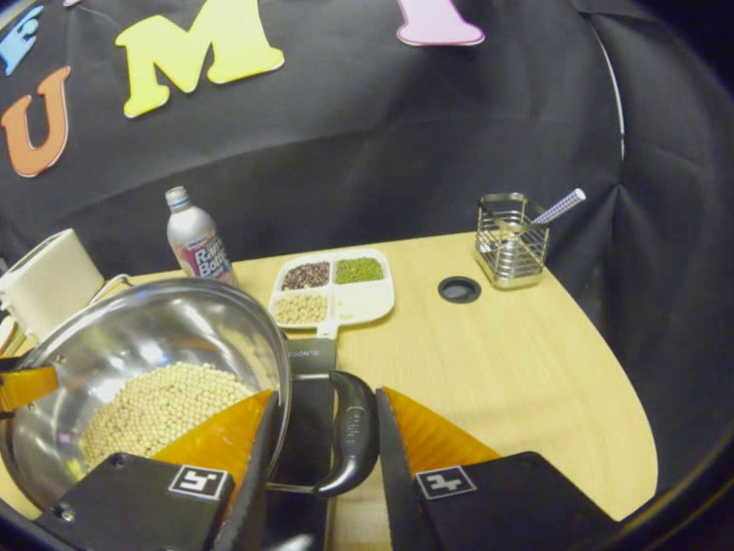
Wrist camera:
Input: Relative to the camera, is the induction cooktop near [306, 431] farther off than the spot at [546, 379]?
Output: no
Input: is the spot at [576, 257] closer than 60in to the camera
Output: yes
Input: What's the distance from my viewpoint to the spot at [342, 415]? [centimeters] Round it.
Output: Maybe 12cm.
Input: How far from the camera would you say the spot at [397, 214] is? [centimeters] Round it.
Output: Its depth is about 60cm.
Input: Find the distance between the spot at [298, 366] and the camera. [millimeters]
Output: The depth is 246mm.
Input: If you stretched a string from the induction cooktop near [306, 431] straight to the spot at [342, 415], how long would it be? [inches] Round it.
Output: approx 3in
